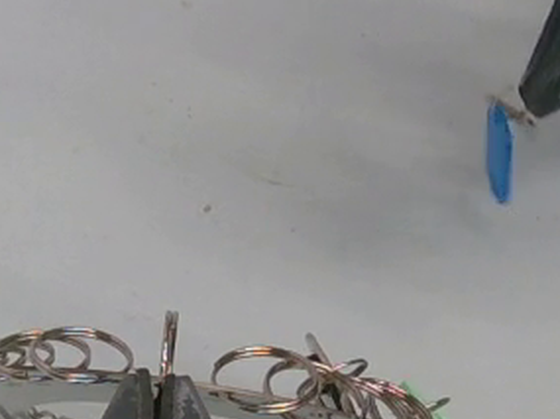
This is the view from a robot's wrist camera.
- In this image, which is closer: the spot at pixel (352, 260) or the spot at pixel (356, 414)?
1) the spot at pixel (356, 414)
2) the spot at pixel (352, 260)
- 1
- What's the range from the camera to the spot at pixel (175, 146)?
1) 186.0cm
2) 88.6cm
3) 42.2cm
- 3
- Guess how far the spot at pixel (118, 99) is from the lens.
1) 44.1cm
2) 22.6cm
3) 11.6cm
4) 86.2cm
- 1
